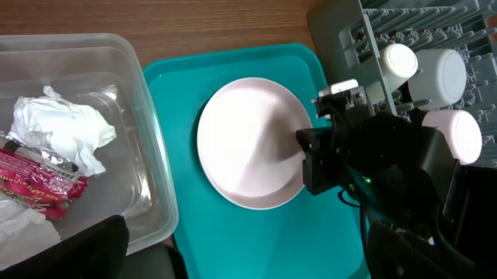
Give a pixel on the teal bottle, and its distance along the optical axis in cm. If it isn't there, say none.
none

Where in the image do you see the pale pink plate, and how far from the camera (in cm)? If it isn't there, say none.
(241, 143), 36.0 centimeters

